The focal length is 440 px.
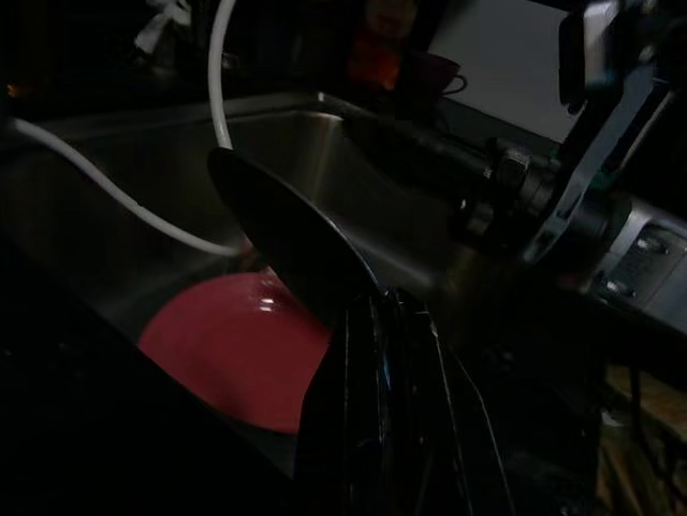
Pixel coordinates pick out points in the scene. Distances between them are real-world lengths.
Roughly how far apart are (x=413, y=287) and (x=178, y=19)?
44.8cm

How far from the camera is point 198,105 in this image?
507mm

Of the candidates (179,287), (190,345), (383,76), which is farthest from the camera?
(383,76)

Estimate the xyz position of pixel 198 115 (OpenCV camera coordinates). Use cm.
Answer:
(-16.9, -15.8, 50.1)

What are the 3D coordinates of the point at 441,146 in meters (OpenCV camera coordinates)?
(0.045, -0.049, 0.203)

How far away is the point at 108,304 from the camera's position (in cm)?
46.2

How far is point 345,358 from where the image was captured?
80mm

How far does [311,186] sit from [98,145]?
0.335 metres

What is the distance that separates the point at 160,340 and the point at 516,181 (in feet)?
1.045

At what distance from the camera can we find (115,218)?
1.423 feet

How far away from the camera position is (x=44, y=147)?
1.182 feet

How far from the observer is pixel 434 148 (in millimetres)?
204

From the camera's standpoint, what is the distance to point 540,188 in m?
0.196

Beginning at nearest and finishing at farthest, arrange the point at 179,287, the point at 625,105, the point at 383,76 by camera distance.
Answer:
the point at 625,105
the point at 179,287
the point at 383,76

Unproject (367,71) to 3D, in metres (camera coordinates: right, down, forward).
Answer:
(0.037, -0.300, 0.722)

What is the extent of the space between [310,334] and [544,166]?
0.299 meters

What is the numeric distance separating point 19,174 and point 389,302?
0.371 meters

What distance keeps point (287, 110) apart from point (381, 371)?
58.7cm

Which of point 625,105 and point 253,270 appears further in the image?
point 253,270

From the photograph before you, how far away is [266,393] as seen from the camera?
0.371 metres

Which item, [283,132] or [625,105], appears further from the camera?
[283,132]

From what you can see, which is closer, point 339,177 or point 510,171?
point 510,171

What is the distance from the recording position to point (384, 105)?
0.699m
